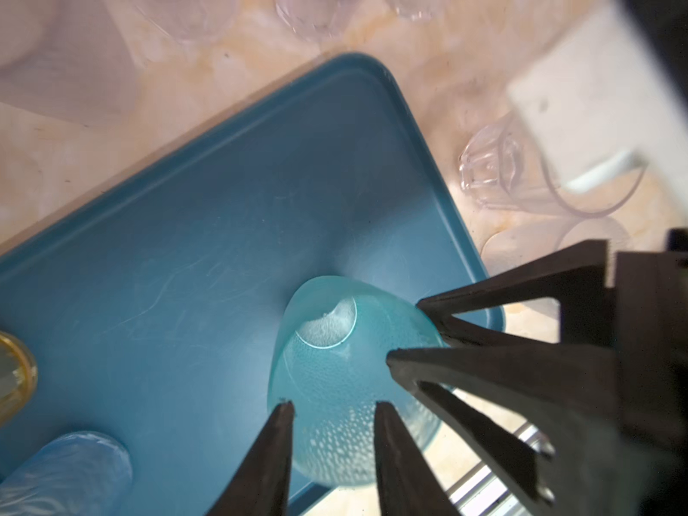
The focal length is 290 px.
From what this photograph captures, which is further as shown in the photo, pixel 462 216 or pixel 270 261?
pixel 462 216

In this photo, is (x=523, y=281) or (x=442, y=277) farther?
(x=442, y=277)

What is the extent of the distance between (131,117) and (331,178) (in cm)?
14.5

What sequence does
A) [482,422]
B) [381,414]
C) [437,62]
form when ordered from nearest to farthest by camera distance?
[381,414] → [482,422] → [437,62]

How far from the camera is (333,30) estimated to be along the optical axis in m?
0.22

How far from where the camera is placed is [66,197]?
188mm

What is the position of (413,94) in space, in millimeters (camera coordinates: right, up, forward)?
(58, 128, 244)

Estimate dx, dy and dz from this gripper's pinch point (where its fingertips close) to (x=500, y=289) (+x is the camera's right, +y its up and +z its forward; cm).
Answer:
(7.3, 3.7, 3.6)

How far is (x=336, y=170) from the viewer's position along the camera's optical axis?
0.23m

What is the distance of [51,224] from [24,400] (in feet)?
0.35

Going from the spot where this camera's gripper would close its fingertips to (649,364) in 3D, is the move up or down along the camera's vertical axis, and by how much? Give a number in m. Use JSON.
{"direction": "up", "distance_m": 0.024}

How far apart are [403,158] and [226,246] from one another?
0.16 metres

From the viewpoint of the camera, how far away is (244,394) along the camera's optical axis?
22.8 cm

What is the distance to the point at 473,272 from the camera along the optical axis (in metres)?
0.27

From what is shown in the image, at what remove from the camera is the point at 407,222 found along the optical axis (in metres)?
0.25

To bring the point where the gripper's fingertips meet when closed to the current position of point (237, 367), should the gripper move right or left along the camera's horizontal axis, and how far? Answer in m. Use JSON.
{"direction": "left", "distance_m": 0.080}

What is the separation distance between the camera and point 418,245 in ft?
0.84

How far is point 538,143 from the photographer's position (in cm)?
6.8

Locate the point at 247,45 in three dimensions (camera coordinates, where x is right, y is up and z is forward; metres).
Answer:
(-0.071, 0.145, 0.207)

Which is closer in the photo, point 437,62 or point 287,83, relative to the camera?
point 287,83

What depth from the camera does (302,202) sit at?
0.23 meters

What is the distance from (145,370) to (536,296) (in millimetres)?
250

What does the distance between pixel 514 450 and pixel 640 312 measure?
6.2 centimetres

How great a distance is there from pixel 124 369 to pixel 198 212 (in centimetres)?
12.0

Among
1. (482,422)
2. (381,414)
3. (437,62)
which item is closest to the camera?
(381,414)

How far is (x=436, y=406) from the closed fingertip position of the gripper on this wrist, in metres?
0.06

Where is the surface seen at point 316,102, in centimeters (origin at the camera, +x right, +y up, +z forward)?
(-2.1, 11.2, 22.0)
